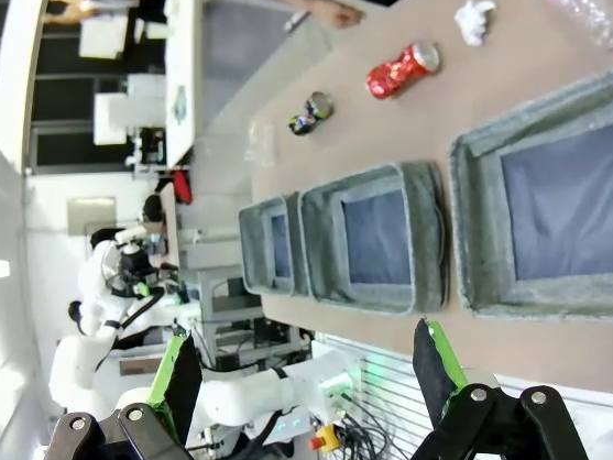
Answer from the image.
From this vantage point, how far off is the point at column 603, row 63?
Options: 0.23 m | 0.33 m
0.33 m
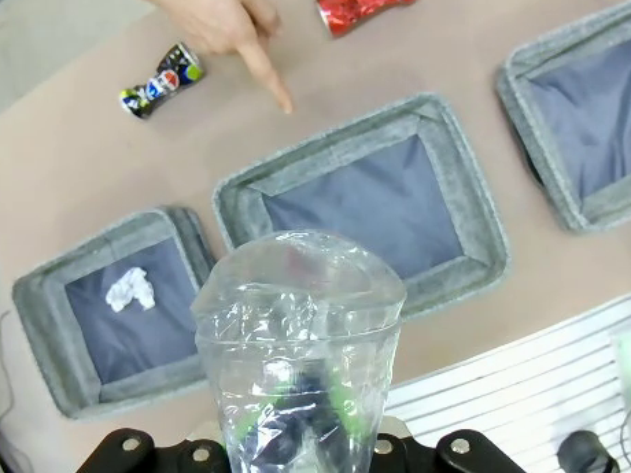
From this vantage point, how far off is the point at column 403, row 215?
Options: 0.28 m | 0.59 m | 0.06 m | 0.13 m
0.59 m
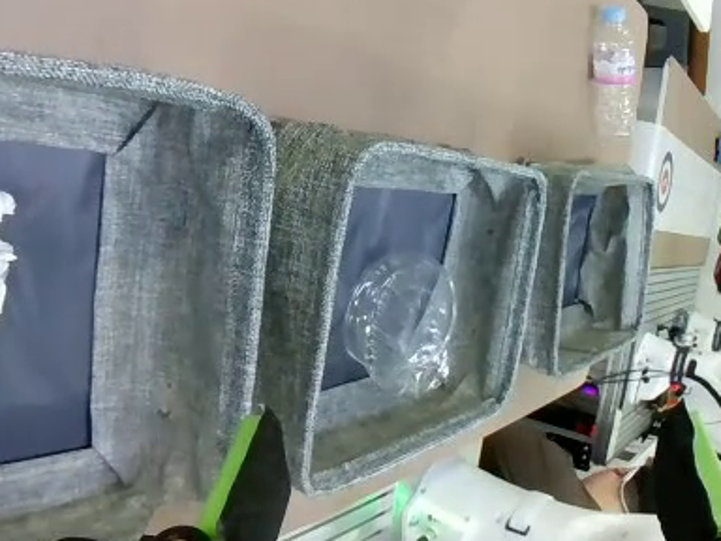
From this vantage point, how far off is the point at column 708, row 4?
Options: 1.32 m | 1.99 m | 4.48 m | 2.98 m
1.32 m
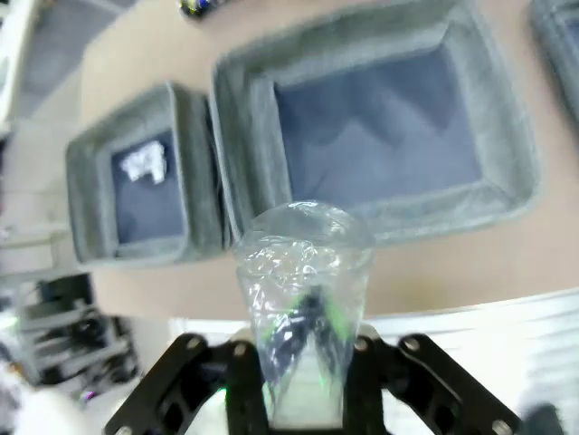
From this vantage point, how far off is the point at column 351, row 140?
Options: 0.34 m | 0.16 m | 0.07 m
0.34 m
